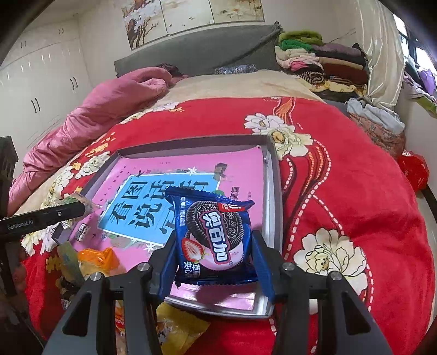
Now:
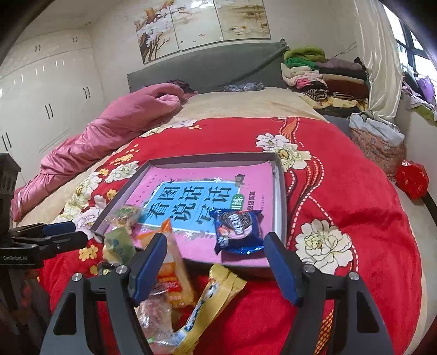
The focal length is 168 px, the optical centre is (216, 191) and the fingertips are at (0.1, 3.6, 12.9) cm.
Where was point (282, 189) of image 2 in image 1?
[276, 183]
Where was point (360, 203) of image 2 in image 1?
[375, 205]
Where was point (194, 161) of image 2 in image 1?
[167, 148]
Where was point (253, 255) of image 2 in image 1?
[237, 290]
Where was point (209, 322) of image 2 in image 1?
out of view
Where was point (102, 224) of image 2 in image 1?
[65, 230]
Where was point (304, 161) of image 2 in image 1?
[305, 146]
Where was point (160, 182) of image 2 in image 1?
[128, 176]
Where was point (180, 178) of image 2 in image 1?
[150, 170]
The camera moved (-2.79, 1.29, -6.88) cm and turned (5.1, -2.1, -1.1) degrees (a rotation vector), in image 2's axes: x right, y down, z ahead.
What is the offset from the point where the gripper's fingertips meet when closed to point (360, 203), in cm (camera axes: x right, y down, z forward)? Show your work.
In image 1: (375, 205)
Lens distortion: too large to triangulate
Depth by eye: about 19.0 cm
Right of the camera: about 22.4 cm
Down from the camera: about 1.9 cm
Offset = (right, down, depth) - fingertips = (22.4, 1.9, 19.0) - (0.1, 3.6, 12.9) = (22.3, -1.7, 6.1) cm
Would closing now pinch that exact spot? no
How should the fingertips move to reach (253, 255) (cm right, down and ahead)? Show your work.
In image 1: (237, 290)
Lens distortion: noticeable, but triangulation still works here
Corrected for the turn = (237, 290) rotated by (-5.1, 2.1, 1.1) degrees = (243, 312)
Shift in y = 312 - 255 = 57 px
Pixels from centre = 312 - 191 = 121 px
Depth = (focal length * move down - pixels from centre * move ahead) / shift = (168 * 1.29 - 121 * (-6.88)) / 57 = (216.72 - (-832.48)) / 57 = 1049.2 / 57 = 18.4 cm
Right of the camera: about 4.4 cm
Down from the camera: about 7.6 cm
Offset = (right, down, depth) - fingertips = (4.4, 7.6, 18.4) - (0.1, 3.6, 12.9) = (4.3, 4.0, 5.5) cm
Would closing now pinch that exact spot? no
